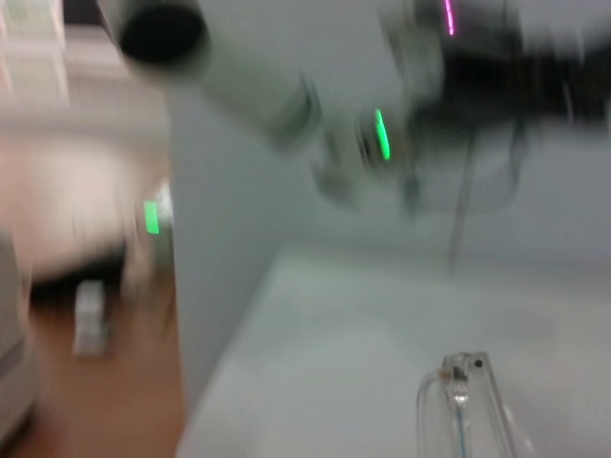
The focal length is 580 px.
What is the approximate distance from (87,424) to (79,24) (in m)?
2.198

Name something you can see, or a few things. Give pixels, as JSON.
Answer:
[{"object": "glasses", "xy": [467, 411]}]

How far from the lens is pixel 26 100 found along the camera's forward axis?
9.822 ft

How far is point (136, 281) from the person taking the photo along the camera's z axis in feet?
6.595

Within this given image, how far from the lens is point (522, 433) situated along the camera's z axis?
0.434 m

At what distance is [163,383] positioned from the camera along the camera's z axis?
5.169ft

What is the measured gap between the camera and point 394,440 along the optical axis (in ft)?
1.377

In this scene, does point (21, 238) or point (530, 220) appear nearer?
point (530, 220)

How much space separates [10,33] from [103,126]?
61.9 cm

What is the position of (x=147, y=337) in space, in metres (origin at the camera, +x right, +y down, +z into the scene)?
(-0.497, 0.321, 1.753)

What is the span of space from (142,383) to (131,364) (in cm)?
9.4

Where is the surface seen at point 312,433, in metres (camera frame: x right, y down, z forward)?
(0.000, 0.146, 0.419)

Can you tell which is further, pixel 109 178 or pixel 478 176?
pixel 109 178

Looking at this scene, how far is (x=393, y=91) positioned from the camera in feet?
2.153

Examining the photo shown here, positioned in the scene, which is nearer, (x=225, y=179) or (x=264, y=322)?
(x=264, y=322)

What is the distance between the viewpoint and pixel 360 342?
526mm

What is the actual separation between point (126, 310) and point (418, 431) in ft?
5.221

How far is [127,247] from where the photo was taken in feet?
7.143
